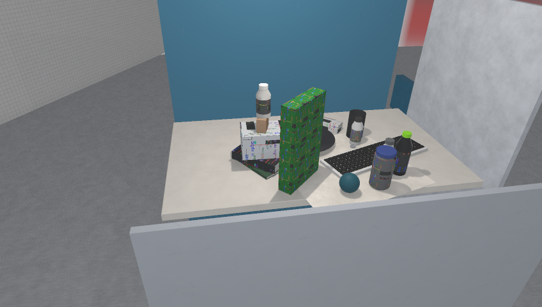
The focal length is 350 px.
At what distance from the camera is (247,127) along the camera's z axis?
1230mm

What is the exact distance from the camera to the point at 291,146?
40.90 inches

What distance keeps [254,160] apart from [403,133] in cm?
52.1

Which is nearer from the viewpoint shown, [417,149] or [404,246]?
[404,246]

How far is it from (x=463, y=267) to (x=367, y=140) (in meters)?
0.617

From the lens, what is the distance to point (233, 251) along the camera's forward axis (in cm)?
78.8

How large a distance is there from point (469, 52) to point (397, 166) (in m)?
0.540

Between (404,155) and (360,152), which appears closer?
(404,155)

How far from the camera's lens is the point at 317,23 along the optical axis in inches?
62.53

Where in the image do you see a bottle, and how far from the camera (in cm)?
(402, 153), 118.7 cm

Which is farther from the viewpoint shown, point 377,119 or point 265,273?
point 377,119

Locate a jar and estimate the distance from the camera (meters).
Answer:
(383, 167), 1.108 meters

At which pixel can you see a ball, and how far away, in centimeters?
(349, 182), 110.5 centimeters

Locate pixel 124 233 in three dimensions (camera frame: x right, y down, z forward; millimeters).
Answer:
(-898, 491, 2120)

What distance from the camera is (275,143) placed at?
120.4 cm

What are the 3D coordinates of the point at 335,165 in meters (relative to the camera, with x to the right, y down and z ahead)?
(0.233, 0.043, 1.254)

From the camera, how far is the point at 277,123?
1.263 metres

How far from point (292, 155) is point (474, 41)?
2.764ft

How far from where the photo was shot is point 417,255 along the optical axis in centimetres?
91.7

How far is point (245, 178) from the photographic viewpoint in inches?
47.58
